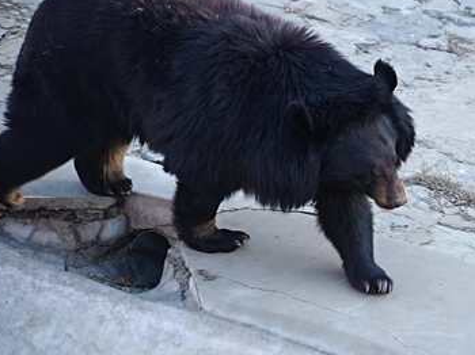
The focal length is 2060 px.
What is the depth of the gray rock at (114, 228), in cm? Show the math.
Edges: (97, 235), (127, 224)
Actual span ≈ 13.5 cm
Span in the image = sqrt((127 - 97)^2 + (235 - 224)^2) = 32 px
Distance = focal length * actual span / span in the image = 2060 * 13.5 / 32 = 869.1 cm
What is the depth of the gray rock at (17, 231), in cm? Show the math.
Edges: (1, 224), (30, 238)
Actual span ≈ 13.2 cm
Span in the image = sqrt((30 - 1)^2 + (238 - 224)^2) = 32 px
Distance = focal length * actual span / span in the image = 2060 * 13.2 / 32 = 849.8 cm
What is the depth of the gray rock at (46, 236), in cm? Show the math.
Edges: (28, 237), (63, 241)
Actual span ≈ 14.4 cm
Span in the image = sqrt((63 - 28)^2 + (241 - 237)^2) = 35 px
Distance = focal length * actual span / span in the image = 2060 * 14.4 / 35 = 847.5 cm
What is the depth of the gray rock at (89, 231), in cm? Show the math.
Edges: (74, 228), (101, 228)
Actual span ≈ 11.4 cm
Span in the image = 101 - 74 = 27 px
Distance = focal length * actual span / span in the image = 2060 * 11.4 / 27 = 869.8 cm
